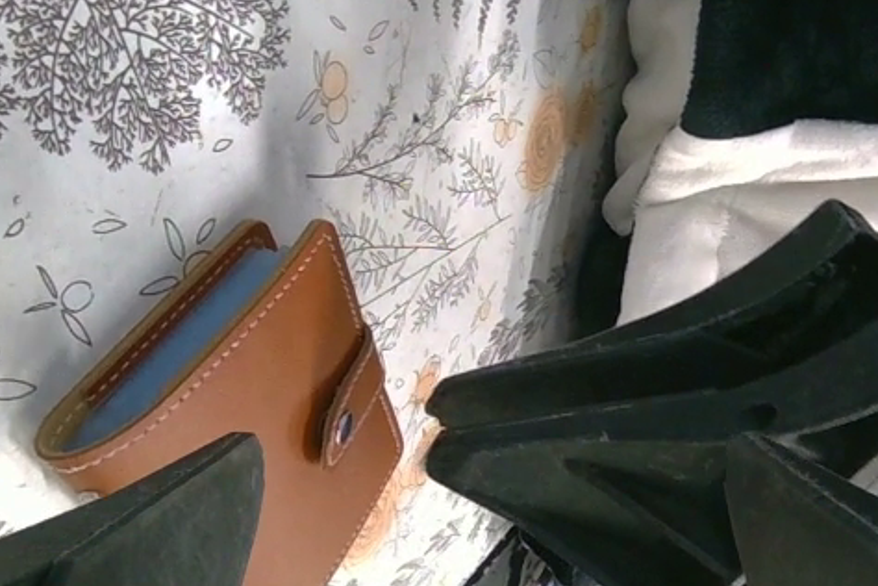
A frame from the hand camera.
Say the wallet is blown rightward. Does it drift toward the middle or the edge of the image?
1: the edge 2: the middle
2
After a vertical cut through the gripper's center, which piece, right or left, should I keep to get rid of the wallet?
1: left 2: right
2
